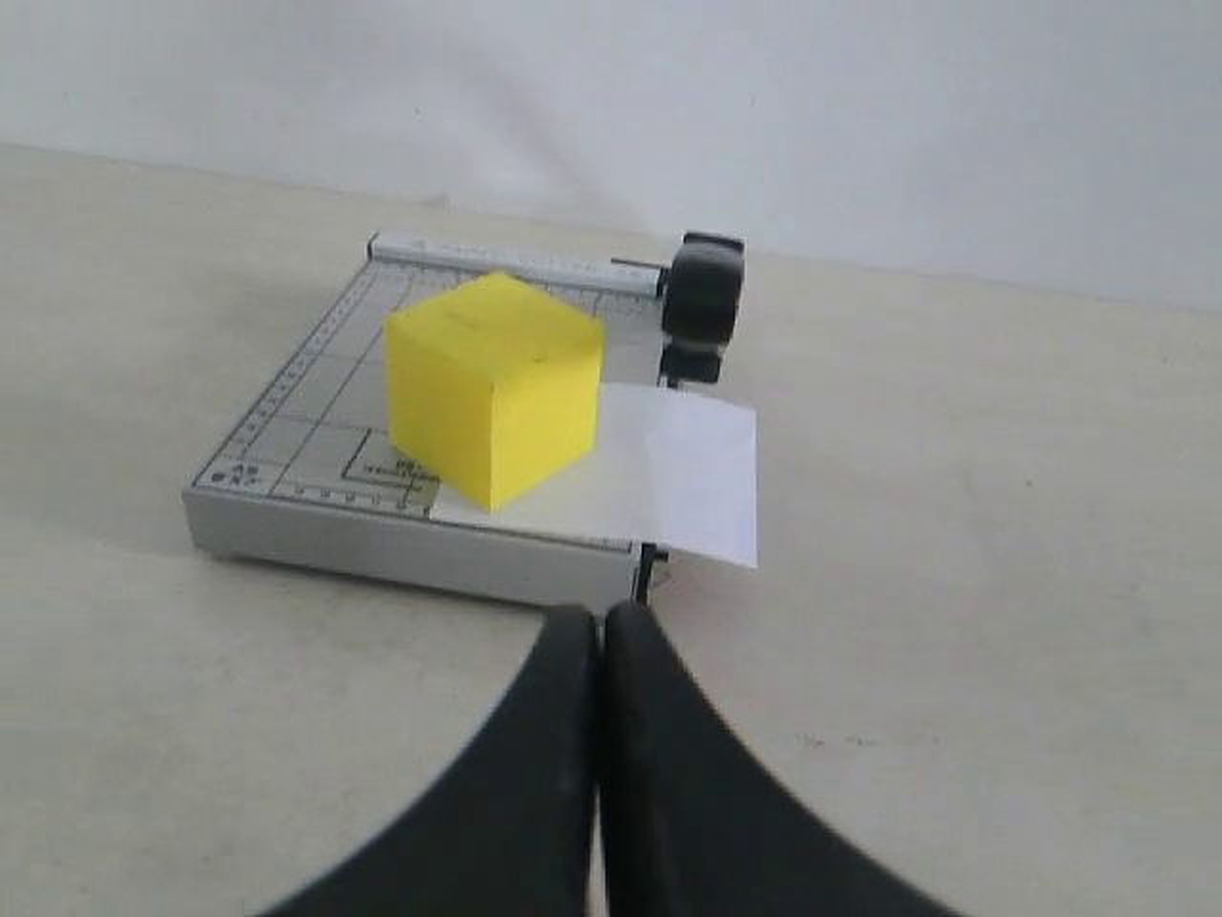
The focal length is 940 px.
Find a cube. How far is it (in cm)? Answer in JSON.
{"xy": [493, 363], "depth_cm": 34.1}
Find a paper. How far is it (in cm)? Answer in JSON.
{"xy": [669, 472], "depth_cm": 39.4}
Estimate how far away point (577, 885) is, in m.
0.06
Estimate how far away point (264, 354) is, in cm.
51.2
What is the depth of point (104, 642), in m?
0.35
